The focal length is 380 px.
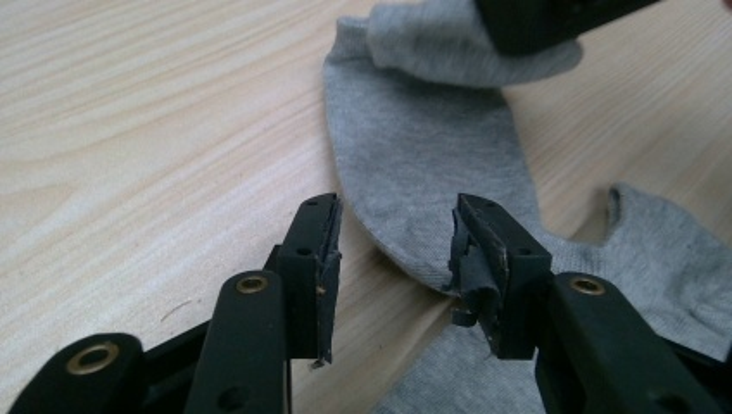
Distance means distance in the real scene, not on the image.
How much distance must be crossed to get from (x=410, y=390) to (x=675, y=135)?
161mm

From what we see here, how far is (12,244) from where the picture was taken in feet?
0.38

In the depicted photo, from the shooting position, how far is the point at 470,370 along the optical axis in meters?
0.11

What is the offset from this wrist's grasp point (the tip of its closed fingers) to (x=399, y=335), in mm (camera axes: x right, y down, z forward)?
(1, 32, 1)

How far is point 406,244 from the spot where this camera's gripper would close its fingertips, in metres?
0.005

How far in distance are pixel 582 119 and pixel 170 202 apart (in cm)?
17.1

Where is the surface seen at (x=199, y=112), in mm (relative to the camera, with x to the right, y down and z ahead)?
(-66, -37, 147)

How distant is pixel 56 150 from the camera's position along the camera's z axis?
0.13 m

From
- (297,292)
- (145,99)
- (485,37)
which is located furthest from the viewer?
(145,99)

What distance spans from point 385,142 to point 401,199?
2.4 cm

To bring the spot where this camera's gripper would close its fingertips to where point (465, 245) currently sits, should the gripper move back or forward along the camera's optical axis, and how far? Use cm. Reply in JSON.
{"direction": "back", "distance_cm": 2.6}

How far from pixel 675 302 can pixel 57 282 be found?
0.20 m

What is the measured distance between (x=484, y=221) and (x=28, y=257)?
135 millimetres

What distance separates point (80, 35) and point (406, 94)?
143 millimetres

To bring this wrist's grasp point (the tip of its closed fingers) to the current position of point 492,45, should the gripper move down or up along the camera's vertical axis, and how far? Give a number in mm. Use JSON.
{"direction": "up", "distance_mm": 52}

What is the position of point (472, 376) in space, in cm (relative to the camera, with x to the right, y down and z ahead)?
(3.1, 5.0, 11.0)

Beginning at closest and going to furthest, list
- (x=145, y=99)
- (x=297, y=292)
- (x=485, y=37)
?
(x=297, y=292) < (x=485, y=37) < (x=145, y=99)

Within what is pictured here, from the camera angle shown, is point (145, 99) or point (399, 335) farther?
point (145, 99)

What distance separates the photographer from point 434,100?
0.15 m

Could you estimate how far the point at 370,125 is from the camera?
0.442 feet

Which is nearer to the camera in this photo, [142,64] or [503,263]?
[503,263]

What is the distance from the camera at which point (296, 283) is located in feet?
0.23

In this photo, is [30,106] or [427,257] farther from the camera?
[30,106]

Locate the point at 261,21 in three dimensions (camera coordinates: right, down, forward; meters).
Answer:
(-0.049, -0.087, 0.175)

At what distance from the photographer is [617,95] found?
0.17 m

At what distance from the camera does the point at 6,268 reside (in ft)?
0.37

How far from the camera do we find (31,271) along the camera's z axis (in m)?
0.11
